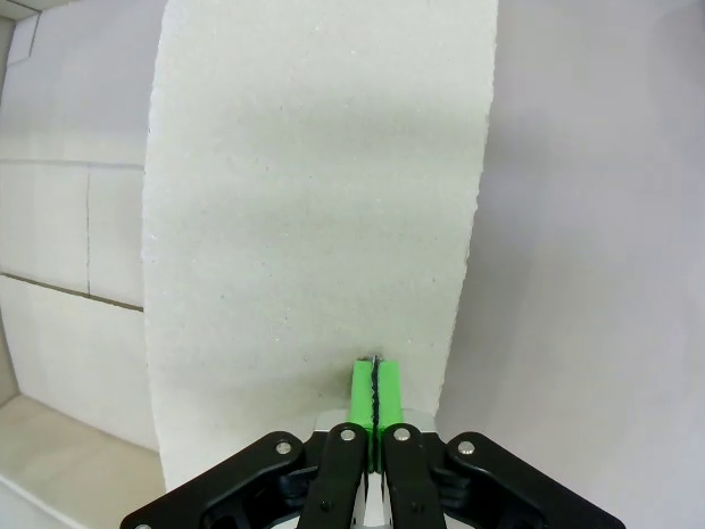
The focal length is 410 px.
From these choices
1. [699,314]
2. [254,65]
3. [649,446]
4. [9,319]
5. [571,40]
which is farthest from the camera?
[9,319]

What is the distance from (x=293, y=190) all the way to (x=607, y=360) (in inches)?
8.47

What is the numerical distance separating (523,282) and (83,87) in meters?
0.308

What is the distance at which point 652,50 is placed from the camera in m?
0.175

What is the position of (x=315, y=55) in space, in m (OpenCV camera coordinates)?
(-0.012, -0.069, 0.125)

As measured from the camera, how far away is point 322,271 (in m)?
0.139

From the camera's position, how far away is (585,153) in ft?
0.644

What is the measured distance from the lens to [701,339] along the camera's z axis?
207 millimetres

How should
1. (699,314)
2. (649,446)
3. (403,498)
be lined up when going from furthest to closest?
(649,446)
(699,314)
(403,498)

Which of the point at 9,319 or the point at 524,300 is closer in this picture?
the point at 524,300

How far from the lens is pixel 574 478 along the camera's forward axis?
23.9cm

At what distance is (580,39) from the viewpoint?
182 mm

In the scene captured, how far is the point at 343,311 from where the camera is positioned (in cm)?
14.2

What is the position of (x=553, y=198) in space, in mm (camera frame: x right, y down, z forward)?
(109, -36, 204)

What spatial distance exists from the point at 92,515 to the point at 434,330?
0.848 feet

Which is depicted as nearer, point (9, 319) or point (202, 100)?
point (202, 100)

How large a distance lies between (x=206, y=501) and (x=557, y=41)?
25.2 cm

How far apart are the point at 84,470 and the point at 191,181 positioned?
0.258 meters

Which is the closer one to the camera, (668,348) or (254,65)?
(254,65)

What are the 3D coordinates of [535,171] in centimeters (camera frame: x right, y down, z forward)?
(9.7, -5.0, 20.2)

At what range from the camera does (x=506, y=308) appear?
0.723 ft

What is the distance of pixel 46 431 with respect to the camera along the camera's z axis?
0.260 metres

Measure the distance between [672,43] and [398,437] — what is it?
270mm
